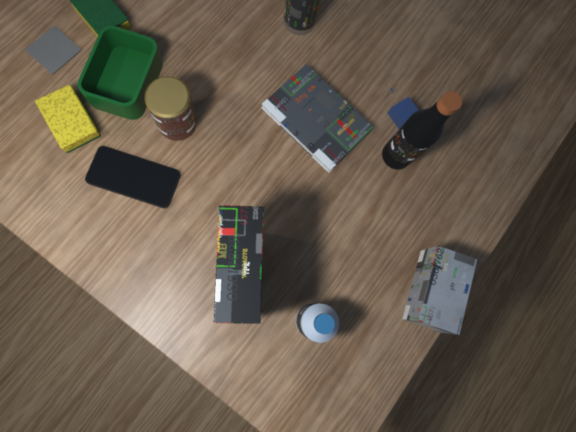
Relative to the camera, the box at (239,265) sits at a depth of 56 centimeters.
The camera is separated from the bin at (120,72) by 82 centimeters.
The straight-line distance between the book at (317,117) and the box at (239,265) is 38 centimeters.
